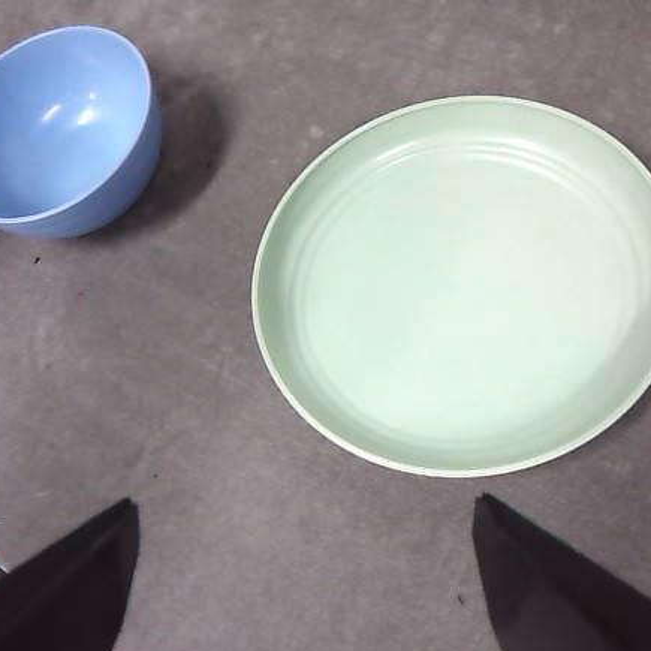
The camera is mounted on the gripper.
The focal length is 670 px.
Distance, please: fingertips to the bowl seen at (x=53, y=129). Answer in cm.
41.1 cm
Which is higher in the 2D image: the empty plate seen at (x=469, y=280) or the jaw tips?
the empty plate seen at (x=469, y=280)
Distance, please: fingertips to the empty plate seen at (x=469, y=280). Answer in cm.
24.8 cm
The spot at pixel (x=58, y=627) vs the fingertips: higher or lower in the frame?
lower
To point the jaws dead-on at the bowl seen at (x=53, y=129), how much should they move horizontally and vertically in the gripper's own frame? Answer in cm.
16.8 cm left; 5.0 cm up
